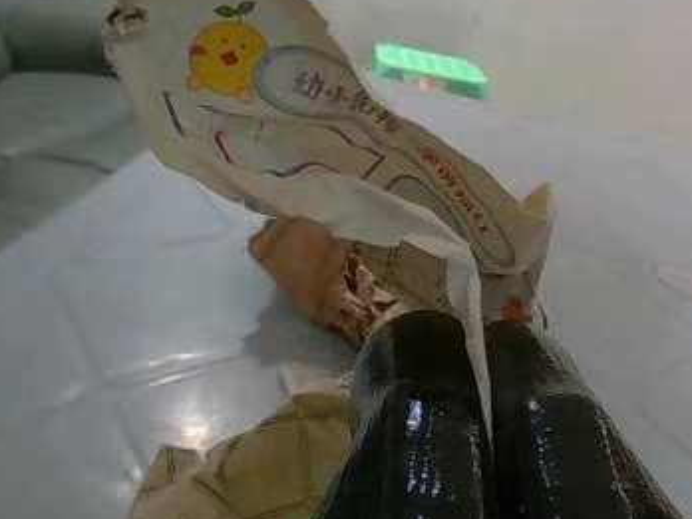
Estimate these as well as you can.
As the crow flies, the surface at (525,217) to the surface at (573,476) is 0.059 m.
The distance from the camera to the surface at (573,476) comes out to 0.064 m.
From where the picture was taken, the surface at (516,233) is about 0.118 m away.
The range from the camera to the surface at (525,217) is 0.118 m.
